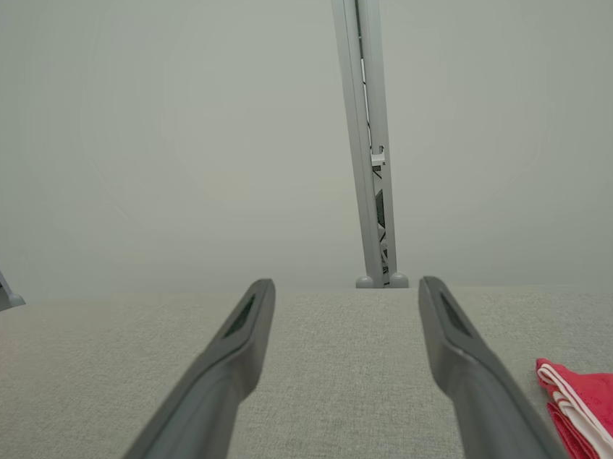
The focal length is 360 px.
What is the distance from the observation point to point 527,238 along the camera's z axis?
64.6 centimetres

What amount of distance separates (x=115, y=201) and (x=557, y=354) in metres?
0.846

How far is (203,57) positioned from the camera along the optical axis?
662 mm

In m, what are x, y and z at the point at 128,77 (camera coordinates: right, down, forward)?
(-0.335, -0.288, 0.709)

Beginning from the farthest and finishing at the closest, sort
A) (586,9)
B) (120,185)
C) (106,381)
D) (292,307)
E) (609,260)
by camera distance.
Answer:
(120,185) > (609,260) > (586,9) > (292,307) > (106,381)

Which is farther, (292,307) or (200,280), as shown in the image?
(200,280)

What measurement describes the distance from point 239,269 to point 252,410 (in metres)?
0.545

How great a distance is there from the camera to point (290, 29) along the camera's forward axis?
608mm

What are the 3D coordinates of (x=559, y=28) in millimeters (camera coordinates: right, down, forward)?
(387, -310, 507)

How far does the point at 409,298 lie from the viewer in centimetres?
41.4

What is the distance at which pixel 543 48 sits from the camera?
523 millimetres

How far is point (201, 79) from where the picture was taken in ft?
2.226

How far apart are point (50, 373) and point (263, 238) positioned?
1.454 ft

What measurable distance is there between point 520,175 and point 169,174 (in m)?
0.679

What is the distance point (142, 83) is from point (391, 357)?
674 mm

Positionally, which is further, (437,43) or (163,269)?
(163,269)

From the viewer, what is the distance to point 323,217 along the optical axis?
0.728 metres

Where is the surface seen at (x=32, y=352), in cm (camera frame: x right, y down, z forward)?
(-32.0, 14.4, 44.4)

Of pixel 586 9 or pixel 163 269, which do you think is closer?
pixel 586 9

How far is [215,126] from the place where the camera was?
0.708 meters

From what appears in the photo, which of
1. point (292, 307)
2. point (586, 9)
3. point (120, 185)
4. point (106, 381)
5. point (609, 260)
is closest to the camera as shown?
point (106, 381)

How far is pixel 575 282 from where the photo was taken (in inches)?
25.69

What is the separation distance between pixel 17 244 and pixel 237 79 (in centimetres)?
72.9
